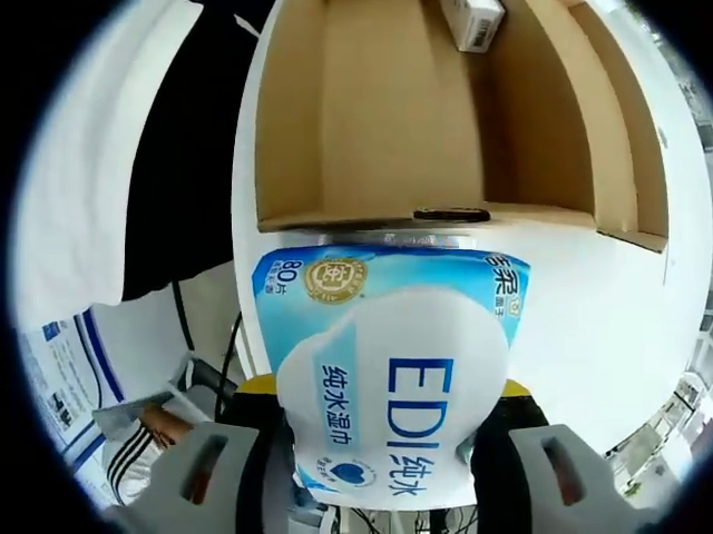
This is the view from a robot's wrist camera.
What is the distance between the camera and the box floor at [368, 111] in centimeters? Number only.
15.9

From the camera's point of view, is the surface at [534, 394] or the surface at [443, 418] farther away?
surface at [534, 394]

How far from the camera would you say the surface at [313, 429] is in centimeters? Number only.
6.7

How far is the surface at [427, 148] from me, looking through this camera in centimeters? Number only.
16.3

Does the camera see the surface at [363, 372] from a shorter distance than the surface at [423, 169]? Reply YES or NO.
YES

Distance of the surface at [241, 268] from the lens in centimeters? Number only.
19.7

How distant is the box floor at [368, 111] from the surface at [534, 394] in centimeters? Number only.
33.2

